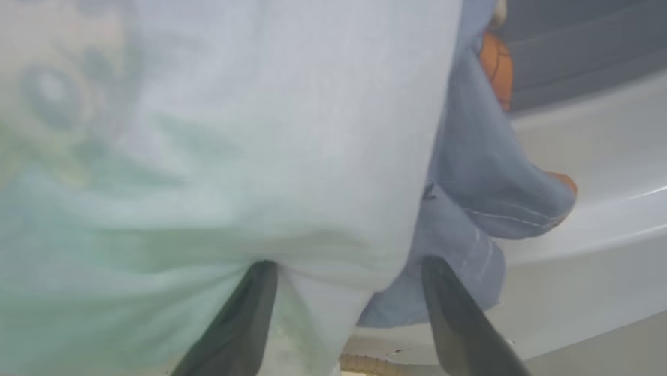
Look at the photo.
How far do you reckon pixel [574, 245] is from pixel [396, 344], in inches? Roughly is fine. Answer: 7 in
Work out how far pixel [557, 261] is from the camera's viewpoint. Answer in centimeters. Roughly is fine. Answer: 15 cm
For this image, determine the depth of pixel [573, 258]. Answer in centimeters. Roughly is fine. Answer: 15 cm
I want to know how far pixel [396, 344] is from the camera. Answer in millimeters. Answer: 278 mm
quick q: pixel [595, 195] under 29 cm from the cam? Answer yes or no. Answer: yes
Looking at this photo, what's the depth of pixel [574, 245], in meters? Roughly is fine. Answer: 0.15 m
